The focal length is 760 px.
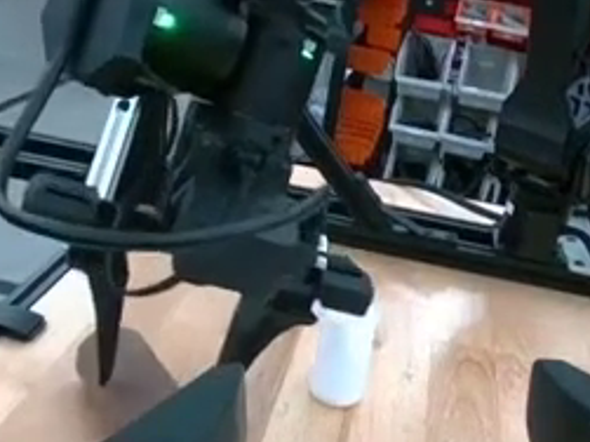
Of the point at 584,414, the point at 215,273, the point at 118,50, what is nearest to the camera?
the point at 584,414

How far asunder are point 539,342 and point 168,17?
1.293 ft

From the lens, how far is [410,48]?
239.8cm

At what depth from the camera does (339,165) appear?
66.1 centimetres

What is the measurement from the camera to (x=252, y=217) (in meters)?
0.338

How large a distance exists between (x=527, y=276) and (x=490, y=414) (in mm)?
214

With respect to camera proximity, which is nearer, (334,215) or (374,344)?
(374,344)

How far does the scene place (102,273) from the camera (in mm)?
370

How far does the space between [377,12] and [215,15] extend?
2372 millimetres

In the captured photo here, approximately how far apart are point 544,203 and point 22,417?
46.0cm

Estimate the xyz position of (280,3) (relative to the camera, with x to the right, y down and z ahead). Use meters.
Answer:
(-0.006, -0.096, 0.344)

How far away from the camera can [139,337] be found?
0.509 meters

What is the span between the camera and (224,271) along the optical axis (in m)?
0.337

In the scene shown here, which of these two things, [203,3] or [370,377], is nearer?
[203,3]

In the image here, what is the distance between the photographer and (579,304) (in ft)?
2.105

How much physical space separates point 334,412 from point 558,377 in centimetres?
37.8

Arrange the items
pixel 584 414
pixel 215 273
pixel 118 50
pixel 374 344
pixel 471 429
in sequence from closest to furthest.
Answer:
1. pixel 584 414
2. pixel 118 50
3. pixel 215 273
4. pixel 471 429
5. pixel 374 344

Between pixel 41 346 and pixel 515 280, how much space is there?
0.403 meters

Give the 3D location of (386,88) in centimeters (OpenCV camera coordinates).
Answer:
(31.5, -45.1, 262.7)

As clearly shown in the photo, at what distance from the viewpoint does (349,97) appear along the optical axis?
9.005 ft

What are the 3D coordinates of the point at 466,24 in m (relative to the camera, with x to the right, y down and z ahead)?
(0.519, -0.589, 2.315)

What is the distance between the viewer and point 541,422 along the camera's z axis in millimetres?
98

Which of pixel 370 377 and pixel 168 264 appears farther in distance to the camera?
pixel 168 264
